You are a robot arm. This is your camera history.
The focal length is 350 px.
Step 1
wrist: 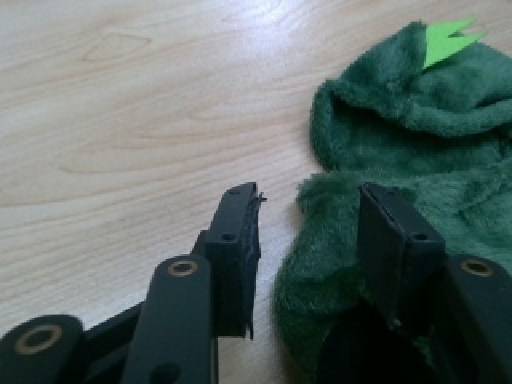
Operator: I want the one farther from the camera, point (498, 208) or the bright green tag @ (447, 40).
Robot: the bright green tag @ (447, 40)
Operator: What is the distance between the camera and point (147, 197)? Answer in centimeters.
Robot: 13.2 centimetres
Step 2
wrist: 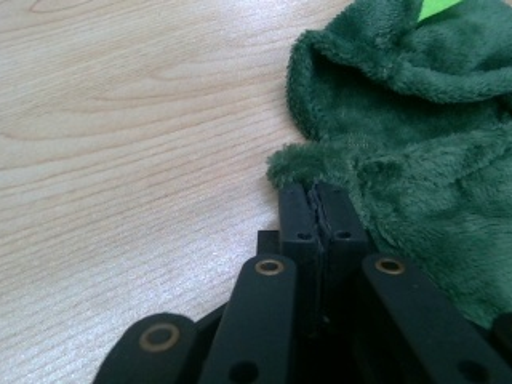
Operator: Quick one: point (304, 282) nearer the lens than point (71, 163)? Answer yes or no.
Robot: yes
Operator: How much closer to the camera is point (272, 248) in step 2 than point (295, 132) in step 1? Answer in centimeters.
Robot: 6.2 centimetres
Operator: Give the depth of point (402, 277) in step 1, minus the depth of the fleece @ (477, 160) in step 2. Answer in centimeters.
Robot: -2.2 centimetres
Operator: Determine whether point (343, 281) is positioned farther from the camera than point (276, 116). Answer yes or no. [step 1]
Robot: no
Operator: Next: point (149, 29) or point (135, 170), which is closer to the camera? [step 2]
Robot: point (135, 170)
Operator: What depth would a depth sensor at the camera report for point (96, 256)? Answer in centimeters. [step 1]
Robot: 12.1 centimetres
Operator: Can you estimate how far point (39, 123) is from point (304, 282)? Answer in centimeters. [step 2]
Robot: 10.5 centimetres
